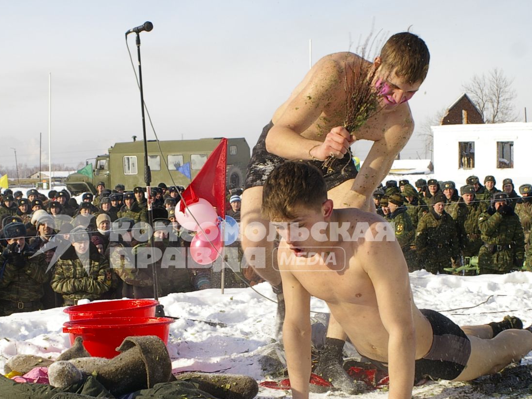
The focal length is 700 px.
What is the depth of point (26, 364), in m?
4.137
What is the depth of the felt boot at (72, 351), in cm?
429.3
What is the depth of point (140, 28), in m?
6.188
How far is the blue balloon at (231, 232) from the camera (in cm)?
790.2
